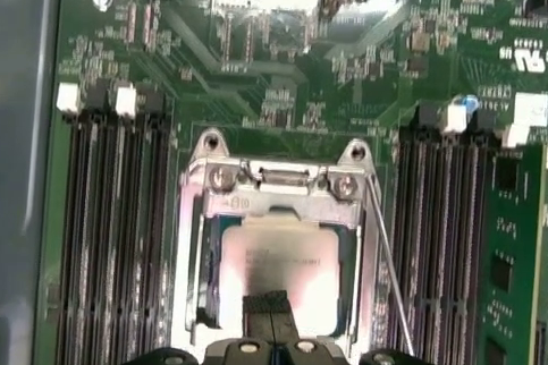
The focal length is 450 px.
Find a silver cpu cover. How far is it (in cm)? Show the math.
Pixel: (291, 214)
Endpoints: (177, 242), (377, 254)
Size in pixels = √((377 - 177)² + (254 - 242)²) = 200 px
Physical size ≈ 7.5 cm
Distance from the camera = focal length × physical size / size in pixels = 450 × 7.5 / 200 = 16.9 cm
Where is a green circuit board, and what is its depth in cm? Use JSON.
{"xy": [245, 56], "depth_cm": 17.3}
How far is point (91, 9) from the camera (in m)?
0.174
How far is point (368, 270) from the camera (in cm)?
16.9
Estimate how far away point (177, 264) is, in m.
0.170
